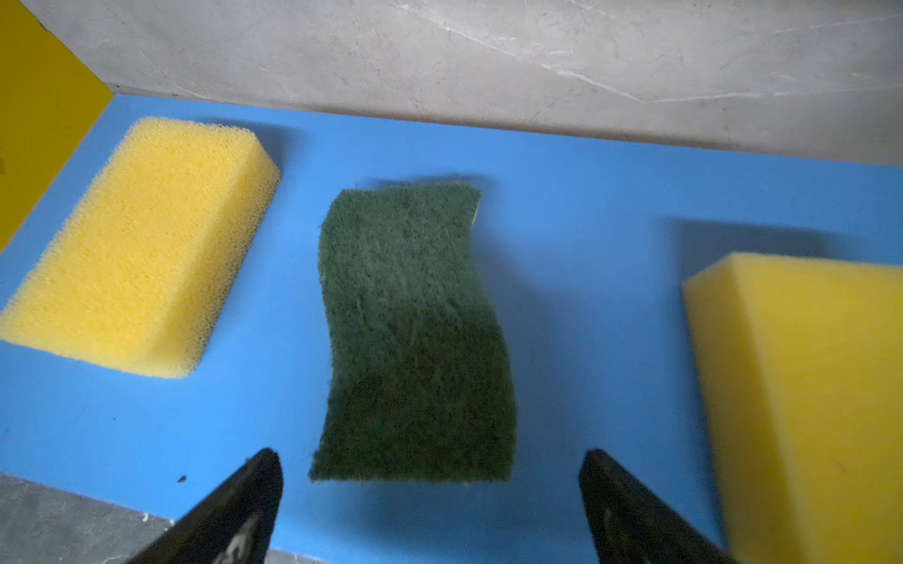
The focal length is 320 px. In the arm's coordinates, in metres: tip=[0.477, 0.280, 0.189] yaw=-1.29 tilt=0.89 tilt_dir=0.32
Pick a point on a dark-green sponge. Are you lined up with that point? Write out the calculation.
Dark-green sponge: at (421, 418)
Where the gripper would land if lowered straight down: (429, 460)
Gap right in the picture ≈ -0.003 m
Gap up in the picture ≈ 0.012 m
Picture right, in the arm's axes = (cos(yaw), sin(yaw)) = (cos(-1.29), sin(-1.29)) = (0.277, -0.961)
Picture up, in the arm's axes = (-sin(yaw), cos(yaw)) = (0.961, 0.277)
Move = gap right · picture right + gap up · picture up = -0.003 · (0.277, -0.961) + 0.012 · (0.961, 0.277) = (0.011, 0.006) m
Goal = tip + move = (0.477, 0.280) + (0.011, 0.006) = (0.488, 0.286) m
Length of the move = √(0.011² + 0.006²) = 0.013 m
Lined up (within 0.02 m)? 0.013 < 0.02, so yes
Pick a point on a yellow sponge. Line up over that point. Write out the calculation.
Yellow sponge: at (117, 302)
Where the gripper would land if lowered straight down: (429, 460)
Gap right in the picture ≈ -0.125 m
Gap up in the picture ≈ 0.054 m
Picture right, in the arm's axes = (cos(yaw), sin(yaw)) = (cos(-1.29), sin(-1.29)) = (0.277, -0.961)
Picture up, in the arm's axes = (-sin(yaw), cos(yaw)) = (0.961, 0.277)
Move = gap right · picture right + gap up · picture up = -0.125 · (0.277, -0.961) + 0.054 · (0.961, 0.277) = (0.017, 0.135) m
Goal = tip + move = (0.477, 0.280) + (0.017, 0.135) = (0.494, 0.415) m
Length of the move = √(0.017² + 0.135²) = 0.136 m
Lined up already (within 0.02 m)? 0.136 ≥ 0.02, so no
